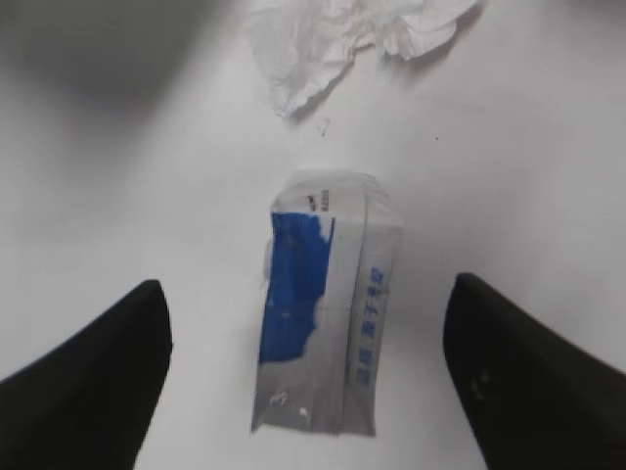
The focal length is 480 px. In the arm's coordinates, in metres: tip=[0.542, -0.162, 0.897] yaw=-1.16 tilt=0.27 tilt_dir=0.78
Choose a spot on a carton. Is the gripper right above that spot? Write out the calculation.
Carton: pixel (323, 309)
Going straight down, the gripper lands at: (314, 300)
Error right in the image ≈ 0.002 m
Error up in the image ≈ -0.003 m
Image right, in the arm's axes = (cos(yaw), sin(yaw)) = (cos(-1.16), sin(-1.16)) = (0.399, -0.917)
Image up, in the arm's axes = (-sin(yaw), cos(yaw)) = (0.917, 0.399)
Move = error right × image right + error up × image up = 0.002 × (0.399, -0.917) + (-0.003) × (0.917, 0.399) = (-0.002, -0.003) m
New position = tip + move = (0.542, -0.162) + (-0.002, -0.003) = (0.540, -0.165) m
Distance to move = √((-0.002)² + (-0.003)²) = 0.004 m
Lined up (within 0.02 m)? 0.004 < 0.02, so yes
